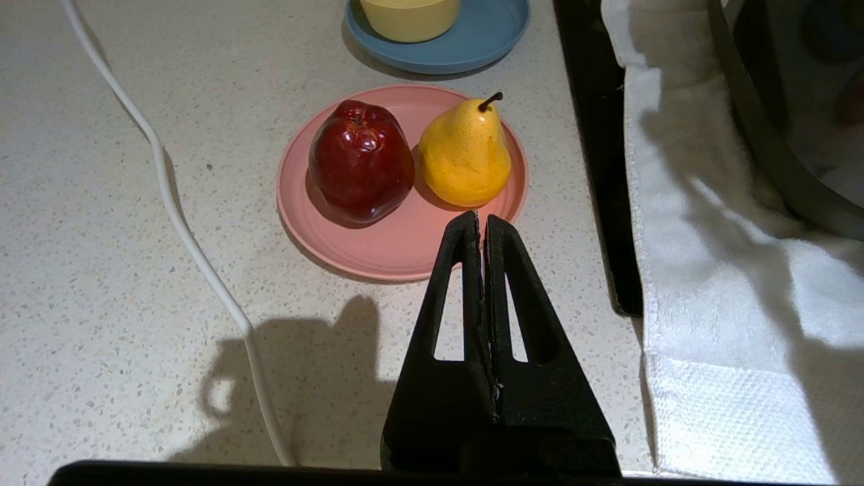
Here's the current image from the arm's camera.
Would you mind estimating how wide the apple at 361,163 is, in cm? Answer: Approx. 7.3 centimetres.
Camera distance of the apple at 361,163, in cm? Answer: Approx. 27.9 centimetres.
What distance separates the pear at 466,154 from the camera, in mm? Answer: Approx. 296 millimetres.
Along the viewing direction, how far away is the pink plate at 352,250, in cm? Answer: Approx. 32.3 centimetres.
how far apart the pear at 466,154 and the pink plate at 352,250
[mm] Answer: Approx. 107 millimetres.
